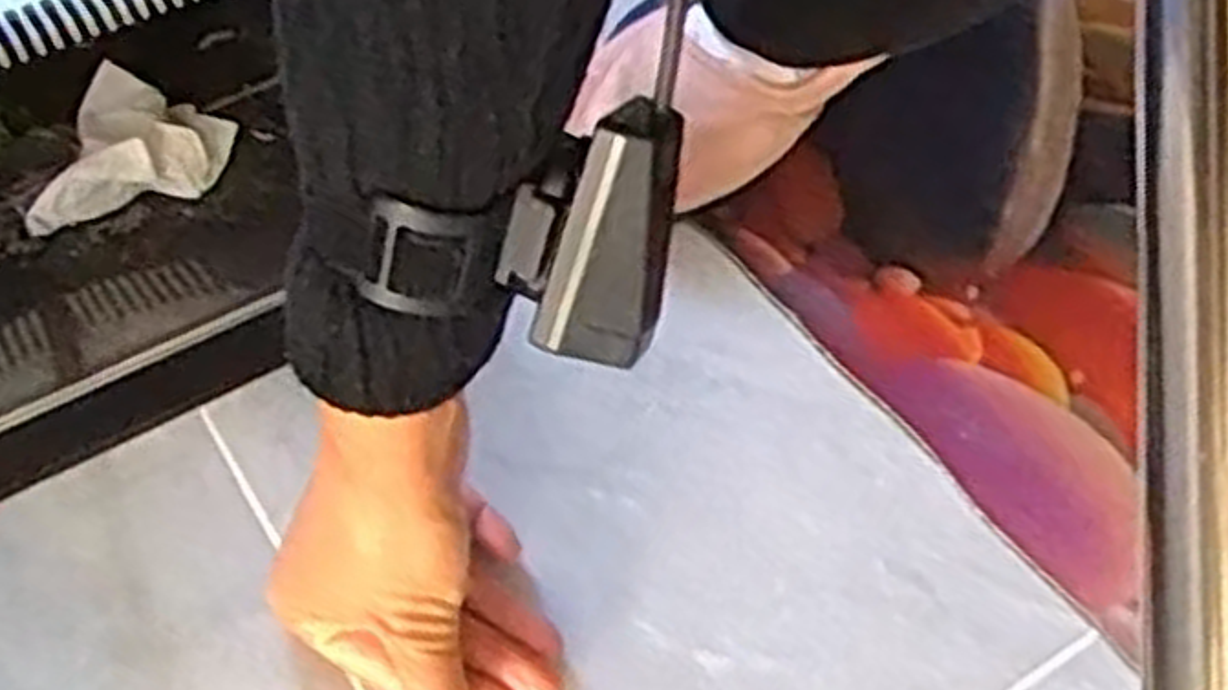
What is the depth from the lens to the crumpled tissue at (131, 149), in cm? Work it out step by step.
Opposite edges: (119, 65), (34, 237)
Physical size across the view ≈ 7.8 cm
Apparent size = √((119 - 34)² + (237 - 65)²) = 192 px
Focal length ≈ 1370 px
Depth = focal length · physical size / apparent size = 1370 · 7.8 / 192 = 55.7 cm
